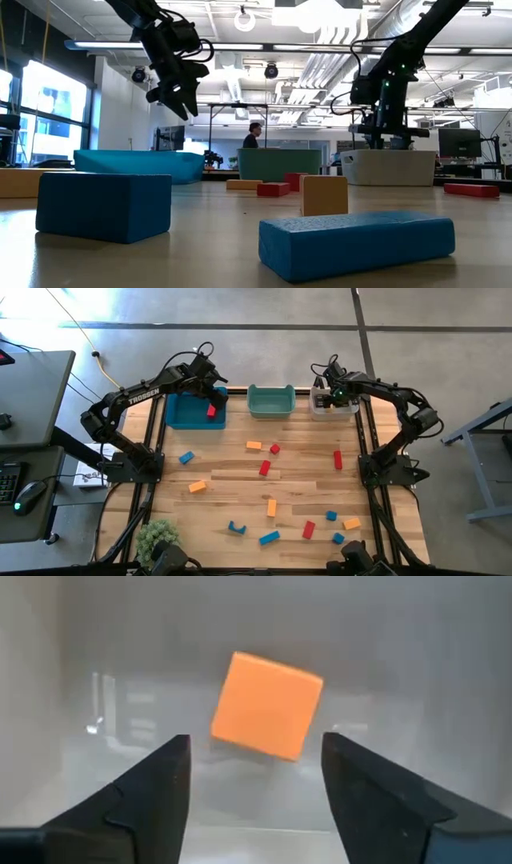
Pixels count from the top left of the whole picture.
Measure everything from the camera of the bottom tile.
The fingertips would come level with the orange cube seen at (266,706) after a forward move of 2.2 cm.
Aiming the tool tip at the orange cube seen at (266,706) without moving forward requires 0.3 cm to the right and 0.4 cm up.
